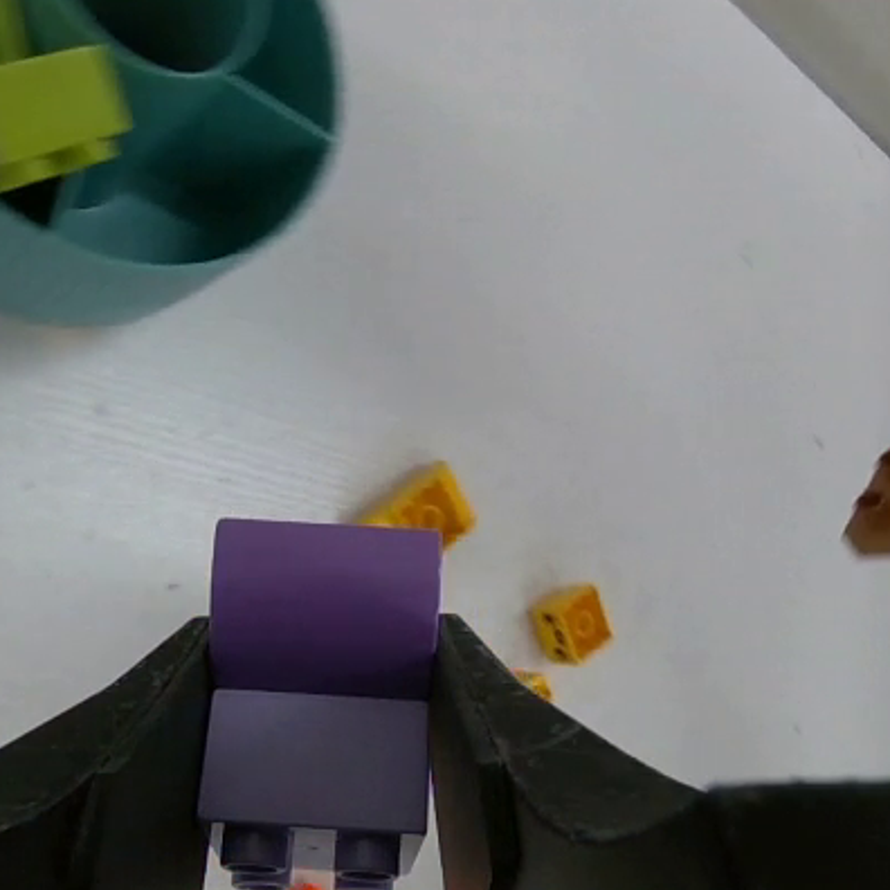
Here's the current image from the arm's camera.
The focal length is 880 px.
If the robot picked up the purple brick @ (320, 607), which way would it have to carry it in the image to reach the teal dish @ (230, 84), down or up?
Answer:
up
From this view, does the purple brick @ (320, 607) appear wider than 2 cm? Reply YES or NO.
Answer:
YES
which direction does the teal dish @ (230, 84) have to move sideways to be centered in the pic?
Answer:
right
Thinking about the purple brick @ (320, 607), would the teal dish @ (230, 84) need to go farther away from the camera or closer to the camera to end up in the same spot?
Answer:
closer
